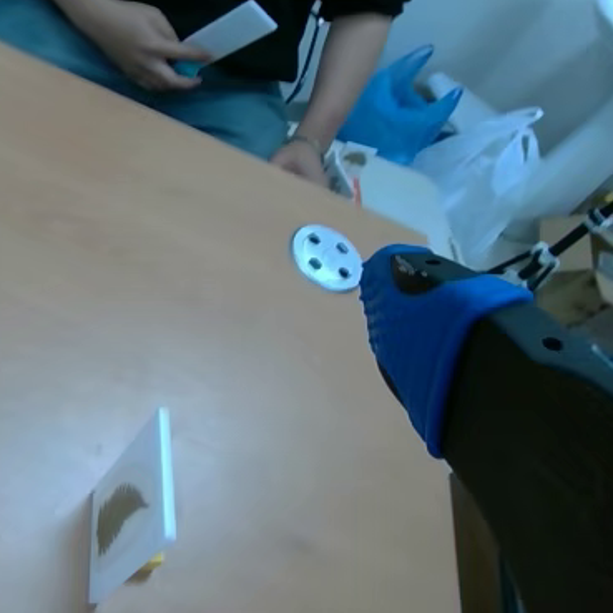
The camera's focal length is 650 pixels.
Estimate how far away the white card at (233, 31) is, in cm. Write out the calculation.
True size ~ 8.8 cm
Edges: (205, 49), (265, 13)
Size in pixels = sqrt((265 - 205)**2 + (49 - 13)**2) = 70 px
Depth = focal length * true size / size in pixels = 650 * 8.8 / 70 = 81.7 cm
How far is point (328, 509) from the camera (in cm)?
44.6
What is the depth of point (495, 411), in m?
0.090
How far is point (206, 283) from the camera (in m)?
0.525
